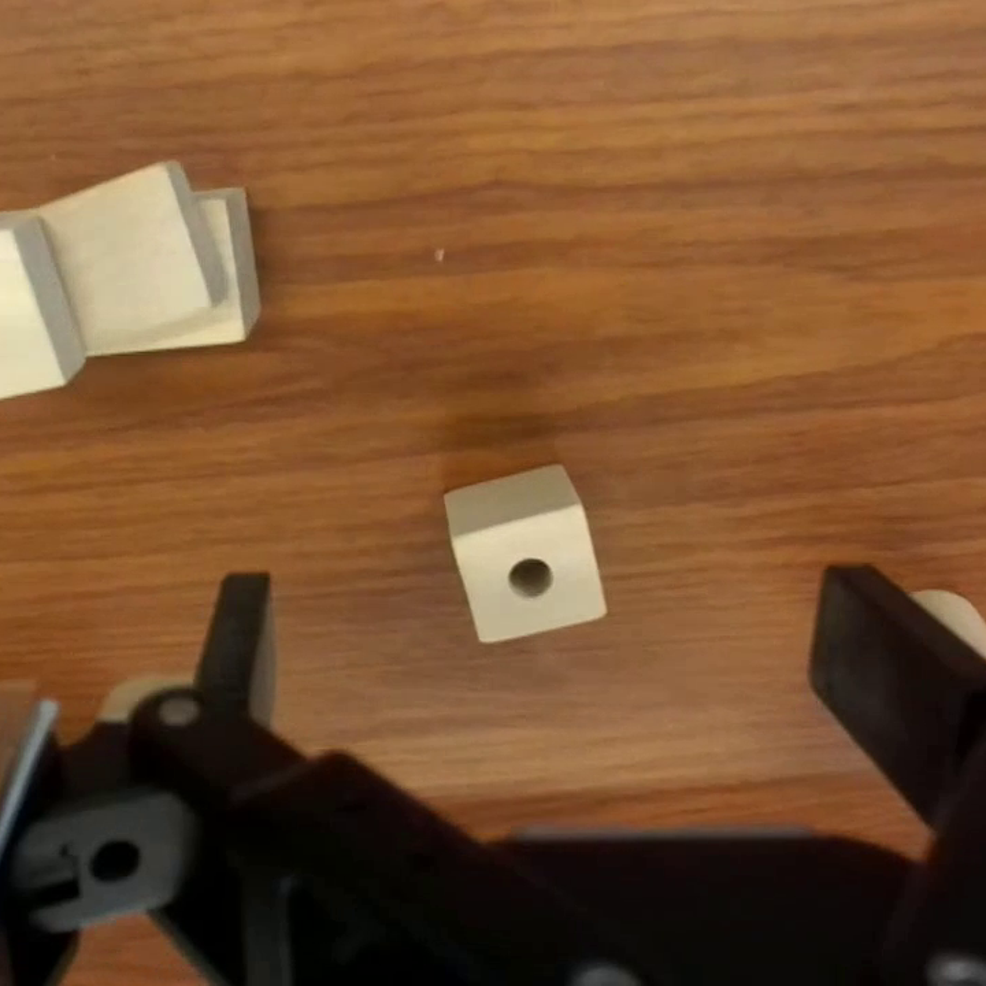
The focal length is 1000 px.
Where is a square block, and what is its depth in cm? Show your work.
Pixel: (516, 515)
Edge pixels: (505, 477), (544, 631)
Size in the image = √((544 - 505)² + (631 - 477)²) = 159 px
Real size ≈ 3.8 cm
Distance = focal length × real size / size in the image = 1000 × 3.8 / 159 = 23.9 cm
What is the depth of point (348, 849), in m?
0.085
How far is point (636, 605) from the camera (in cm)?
26.1
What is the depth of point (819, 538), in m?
0.253
